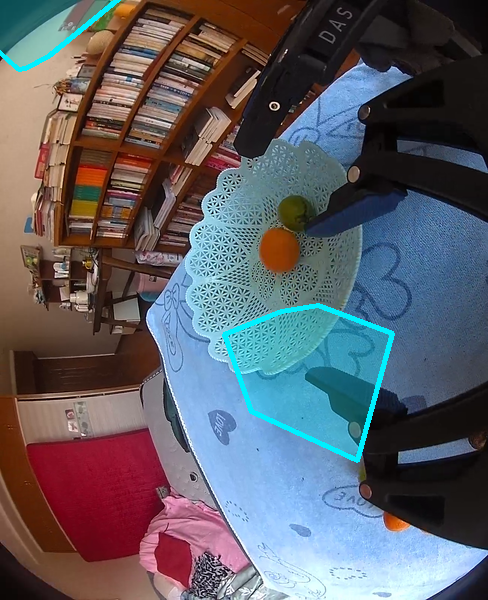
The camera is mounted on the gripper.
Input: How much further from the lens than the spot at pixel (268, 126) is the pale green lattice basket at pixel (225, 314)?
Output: 0.170 m
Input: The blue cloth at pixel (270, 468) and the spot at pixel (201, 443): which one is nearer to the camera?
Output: the blue cloth at pixel (270, 468)
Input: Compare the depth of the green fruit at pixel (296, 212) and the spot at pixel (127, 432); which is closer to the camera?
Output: the green fruit at pixel (296, 212)
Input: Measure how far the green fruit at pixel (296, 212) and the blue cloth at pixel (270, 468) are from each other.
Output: 0.307 m
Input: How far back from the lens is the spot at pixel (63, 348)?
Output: 3.427 m
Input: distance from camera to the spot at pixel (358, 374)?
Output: 0.180 m
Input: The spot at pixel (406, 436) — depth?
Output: 0.047 m
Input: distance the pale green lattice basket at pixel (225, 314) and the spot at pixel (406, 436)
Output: 0.231 m
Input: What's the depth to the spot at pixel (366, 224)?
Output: 0.167 m
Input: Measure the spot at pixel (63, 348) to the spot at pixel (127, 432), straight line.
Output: 2.529 m
